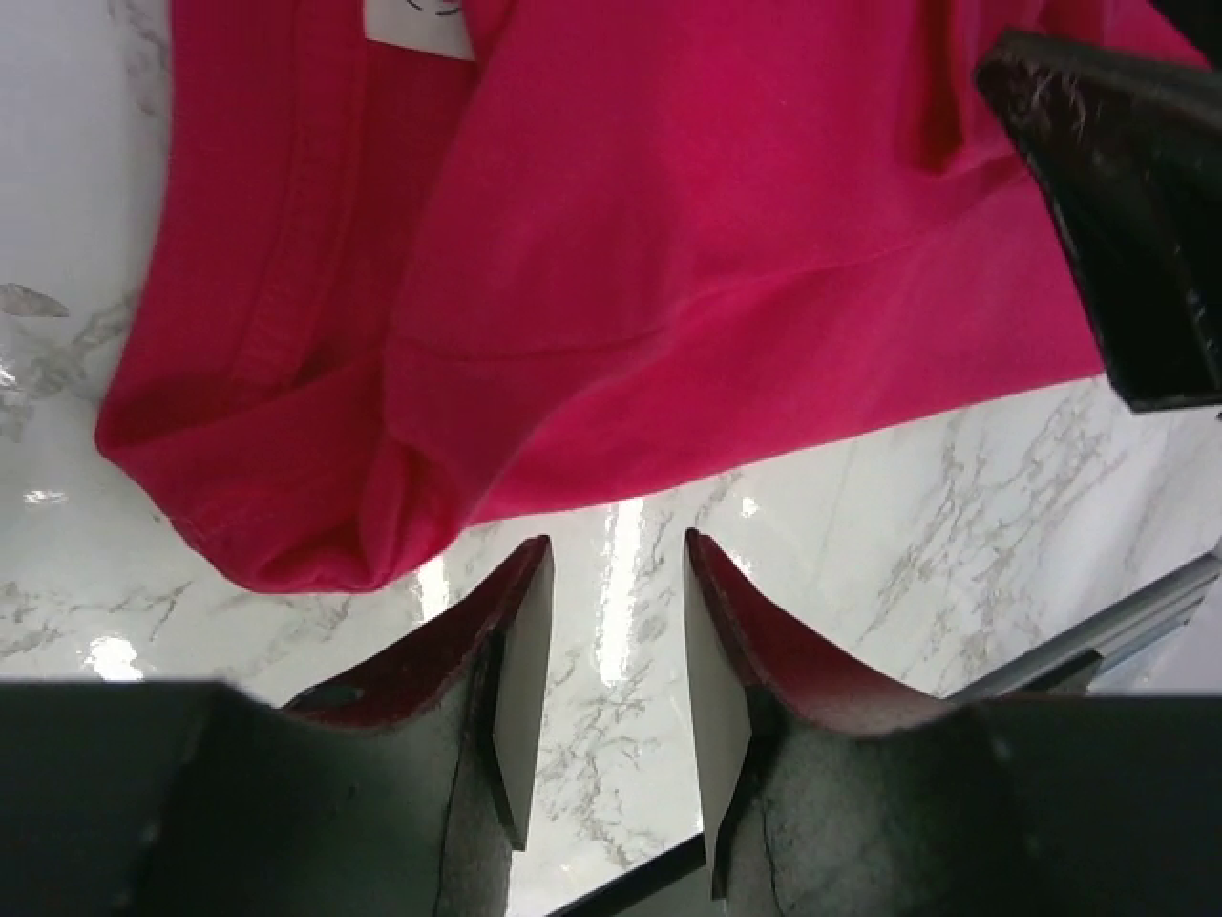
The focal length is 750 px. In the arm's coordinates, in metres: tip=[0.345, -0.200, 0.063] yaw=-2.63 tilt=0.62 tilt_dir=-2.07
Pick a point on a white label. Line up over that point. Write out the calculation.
White label: pixel (440, 37)
Going straight down, the gripper lands at: (525, 459)
Gap right in the picture ≈ -0.010 m
Gap up in the picture ≈ 0.089 m
Picture right, in the arm's axes = (cos(yaw), sin(yaw)) = (cos(-2.63), sin(-2.63)) = (-0.872, -0.490)
Picture up, in the arm's axes = (-sin(yaw), cos(yaw)) = (0.490, -0.872)
Move = gap right × picture right + gap up × picture up = -0.010 × (-0.872, -0.490) + 0.089 × (0.490, -0.872) = (0.052, -0.073) m
Target = tip + move = (0.345, -0.200) + (0.052, -0.073) = (0.397, -0.273) m
Distance to move = √(0.052² + (-0.073)²) = 0.090 m
Lined up already (within 0.02 m)? 0.090 ≥ 0.02, so no
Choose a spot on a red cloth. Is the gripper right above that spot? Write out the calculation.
Red cloth: pixel (669, 243)
Going straight down, the gripper lands at: (525, 459)
Gap right in the picture ≈ 0.034 m
Gap up in the picture ≈ 0.049 m
Picture right, in the arm's axes = (cos(yaw), sin(yaw)) = (cos(-2.63), sin(-2.63)) = (-0.872, -0.490)
Picture up, in the arm's axes = (-sin(yaw), cos(yaw)) = (0.490, -0.872)
Move = gap right × picture right + gap up × picture up = 0.034 × (-0.872, -0.490) + 0.049 × (0.490, -0.872) = (-0.006, -0.059) m
Target = tip + move = (0.345, -0.200) + (-0.006, -0.059) = (0.339, -0.259) m
Distance to move = √((-0.006)² + (-0.059)²) = 0.059 m
Lined up (within 0.02 m)? 0.059 ≥ 0.02, so no
